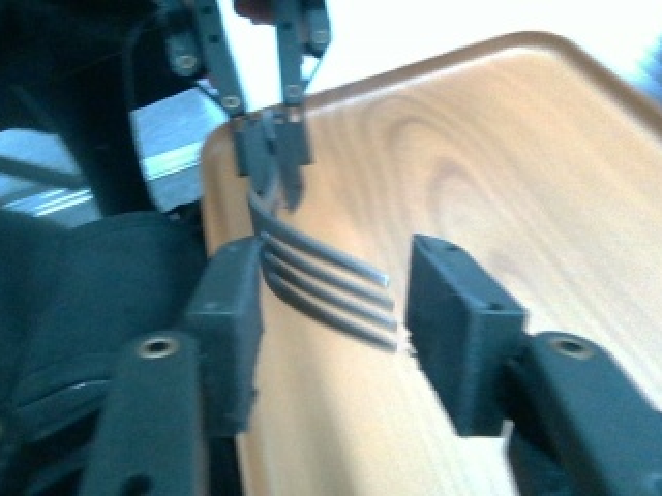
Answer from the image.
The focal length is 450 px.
Of pixel 617,329 and pixel 650,166, the camera is closer to pixel 617,329.
As the crow flies, pixel 644,352 to pixel 77,280 is 27.9 cm.
Subtracting the depth of pixel 77,280 from that of pixel 572,96 gives 5.4 cm.
Between pixel 284,215 and pixel 592,280, the greater distance from the camera belongs to pixel 284,215.
Looking through the camera, pixel 644,352 is about 19.9 cm away.
